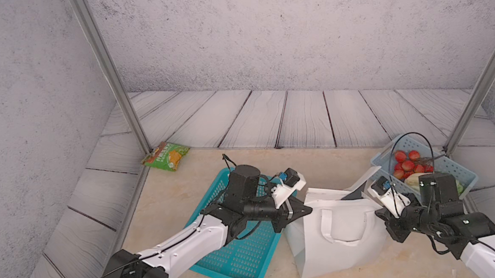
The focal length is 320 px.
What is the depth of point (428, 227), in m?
0.636
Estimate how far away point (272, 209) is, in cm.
73.0
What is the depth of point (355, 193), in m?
0.773
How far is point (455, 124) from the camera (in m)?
1.183
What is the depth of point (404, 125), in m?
1.193
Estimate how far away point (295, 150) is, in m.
1.239
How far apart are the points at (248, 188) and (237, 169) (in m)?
0.048
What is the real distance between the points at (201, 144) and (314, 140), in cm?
44.7
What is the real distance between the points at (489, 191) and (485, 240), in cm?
63.7
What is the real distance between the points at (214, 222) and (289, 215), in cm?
17.6
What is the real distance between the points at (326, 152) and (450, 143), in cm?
47.9
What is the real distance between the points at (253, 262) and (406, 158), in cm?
65.2
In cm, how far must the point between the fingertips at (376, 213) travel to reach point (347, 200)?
8.5
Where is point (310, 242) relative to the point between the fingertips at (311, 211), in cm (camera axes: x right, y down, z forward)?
-0.2, 8.2, 2.4
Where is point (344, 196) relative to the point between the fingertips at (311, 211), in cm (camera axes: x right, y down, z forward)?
7.8, -4.0, -1.5
